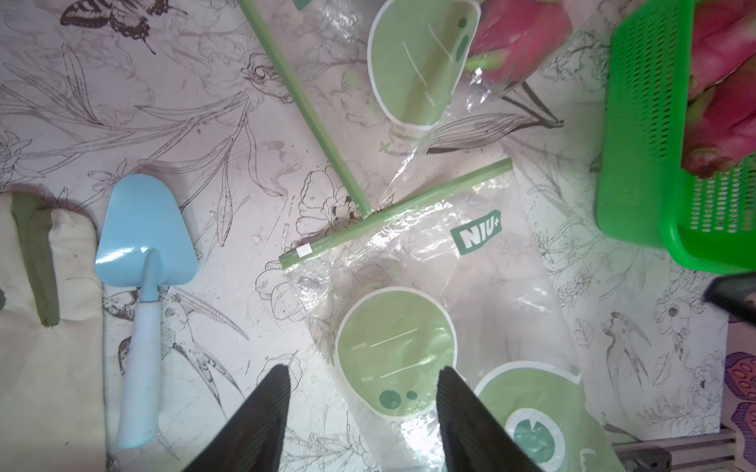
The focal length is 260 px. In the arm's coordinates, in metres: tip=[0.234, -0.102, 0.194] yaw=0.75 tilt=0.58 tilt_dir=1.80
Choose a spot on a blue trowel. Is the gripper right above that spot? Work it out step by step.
Blue trowel: at (147, 233)
Going straight down, the gripper lands at: (311, 288)
Gap right in the picture ≈ -0.133 m
Gap up in the picture ≈ 0.052 m
Picture right, in the arm's axes = (cos(yaw), sin(yaw)) = (cos(0.75), sin(0.75)) = (0.732, 0.682)
Picture up, in the arm's axes = (-sin(yaw), cos(yaw)) = (-0.682, 0.732)
Move = gap right × picture right + gap up × picture up = -0.133 × (0.732, 0.682) + 0.052 × (-0.682, 0.732) = (-0.133, -0.053) m
Goal = tip + move = (0.234, -0.102) + (-0.133, -0.053) = (0.101, -0.155) m
Distance to move = √((-0.133)² + (-0.053)²) = 0.143 m
Lined up (within 0.02 m)? 0.143 ≥ 0.02, so no
